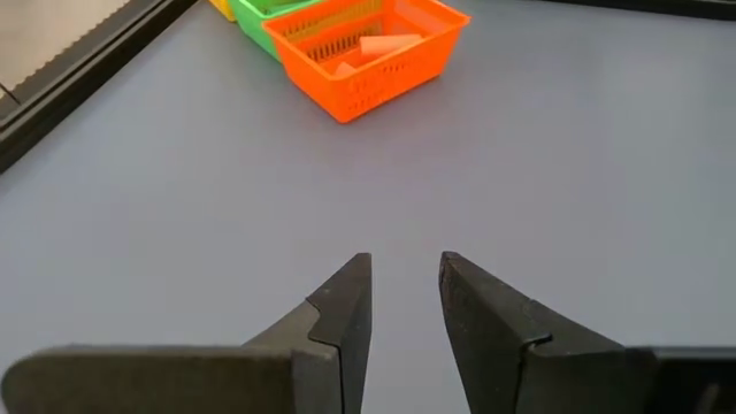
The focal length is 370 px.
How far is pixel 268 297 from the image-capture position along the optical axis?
9.05 inches

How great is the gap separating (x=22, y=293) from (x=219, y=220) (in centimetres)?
12.3

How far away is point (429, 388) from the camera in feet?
0.65

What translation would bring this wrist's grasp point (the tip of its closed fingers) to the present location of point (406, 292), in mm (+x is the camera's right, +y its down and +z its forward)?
(12, 32, 123)

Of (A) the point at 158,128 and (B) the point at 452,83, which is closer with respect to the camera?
(A) the point at 158,128

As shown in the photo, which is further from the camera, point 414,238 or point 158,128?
point 158,128

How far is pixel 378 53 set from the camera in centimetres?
35.1

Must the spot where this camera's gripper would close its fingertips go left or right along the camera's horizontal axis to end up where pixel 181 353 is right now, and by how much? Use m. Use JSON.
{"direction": "left", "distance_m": 0.028}

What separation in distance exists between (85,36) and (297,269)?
8.220 ft

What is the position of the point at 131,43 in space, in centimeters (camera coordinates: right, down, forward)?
(-24.9, -17.4, 38.3)

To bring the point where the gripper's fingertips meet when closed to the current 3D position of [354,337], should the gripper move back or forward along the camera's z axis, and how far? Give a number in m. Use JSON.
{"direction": "back", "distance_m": 0.035}

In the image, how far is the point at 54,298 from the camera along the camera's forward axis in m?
0.23

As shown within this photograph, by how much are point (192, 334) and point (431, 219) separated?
0.17 m

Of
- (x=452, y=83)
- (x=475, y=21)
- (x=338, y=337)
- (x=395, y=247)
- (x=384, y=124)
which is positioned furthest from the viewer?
(x=475, y=21)

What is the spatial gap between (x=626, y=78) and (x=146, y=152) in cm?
45.4

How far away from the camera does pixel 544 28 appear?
0.43m

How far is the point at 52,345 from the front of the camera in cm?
21.1

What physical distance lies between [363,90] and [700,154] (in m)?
0.29

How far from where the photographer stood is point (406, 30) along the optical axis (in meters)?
0.38

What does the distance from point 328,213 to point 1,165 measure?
261 mm

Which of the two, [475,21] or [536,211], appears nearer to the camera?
[536,211]

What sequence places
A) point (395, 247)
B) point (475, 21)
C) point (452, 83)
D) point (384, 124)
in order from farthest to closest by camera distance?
point (475, 21)
point (452, 83)
point (384, 124)
point (395, 247)

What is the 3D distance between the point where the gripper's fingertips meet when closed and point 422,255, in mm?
141

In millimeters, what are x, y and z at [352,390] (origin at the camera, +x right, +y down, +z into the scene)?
(-4, 36, 75)

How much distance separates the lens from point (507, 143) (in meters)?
0.31

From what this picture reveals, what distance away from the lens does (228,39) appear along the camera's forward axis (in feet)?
1.33

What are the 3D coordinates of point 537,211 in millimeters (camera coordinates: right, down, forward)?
(121, 0, 271)
